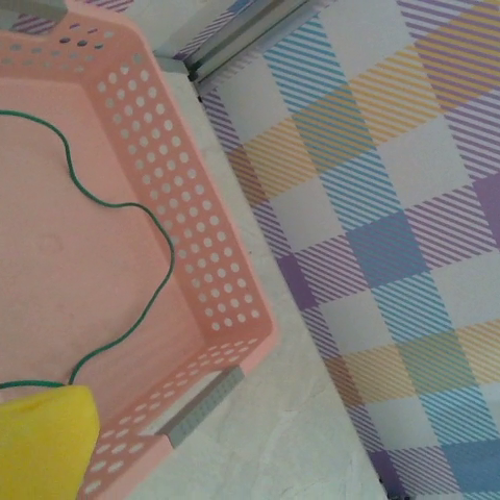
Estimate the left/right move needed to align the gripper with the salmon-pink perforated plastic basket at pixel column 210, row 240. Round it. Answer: Left by 3 in
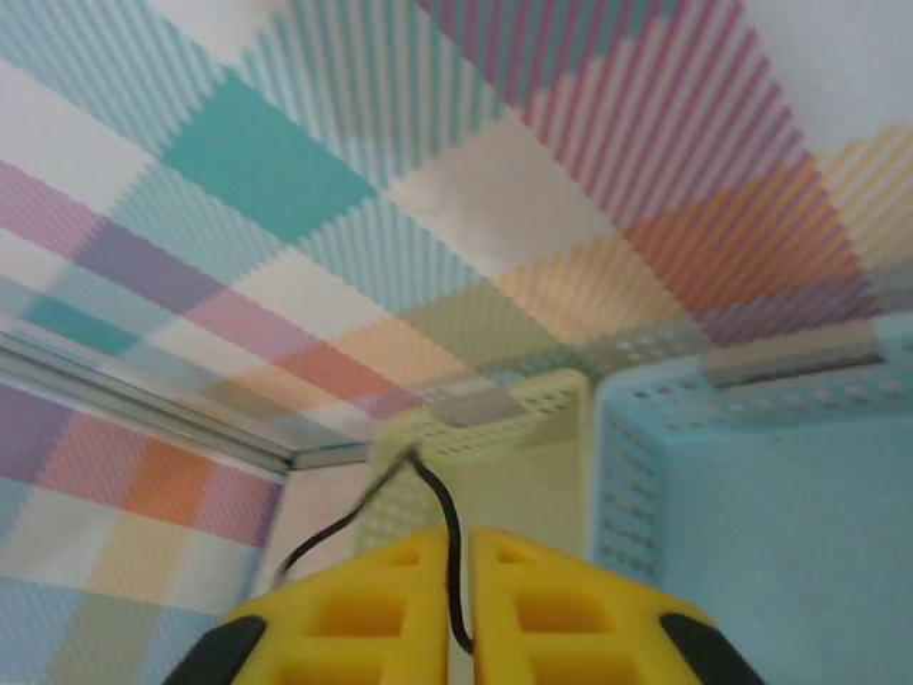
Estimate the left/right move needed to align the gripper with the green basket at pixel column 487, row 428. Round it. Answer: Right by 1 in
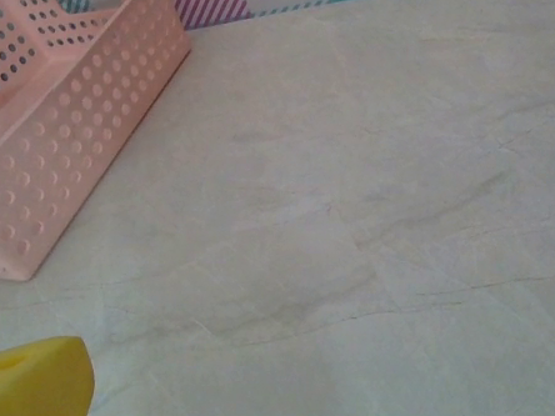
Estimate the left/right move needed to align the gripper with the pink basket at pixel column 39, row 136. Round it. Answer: Left by 7 in
